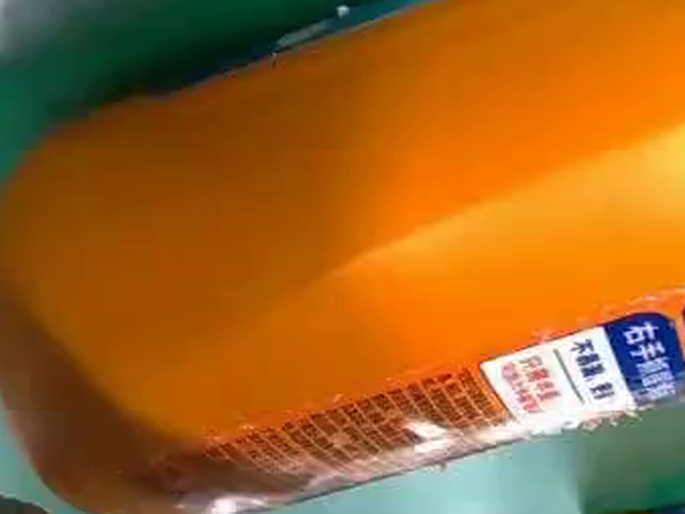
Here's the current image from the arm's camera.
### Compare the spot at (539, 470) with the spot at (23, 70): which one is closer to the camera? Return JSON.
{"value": "spot at (23, 70)"}

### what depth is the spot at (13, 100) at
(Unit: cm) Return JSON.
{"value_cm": 16.7}

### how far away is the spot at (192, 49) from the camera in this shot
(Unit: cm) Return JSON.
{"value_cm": 16.0}

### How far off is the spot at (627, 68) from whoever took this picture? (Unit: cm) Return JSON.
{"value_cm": 12.6}

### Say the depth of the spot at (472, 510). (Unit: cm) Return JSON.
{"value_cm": 43.0}

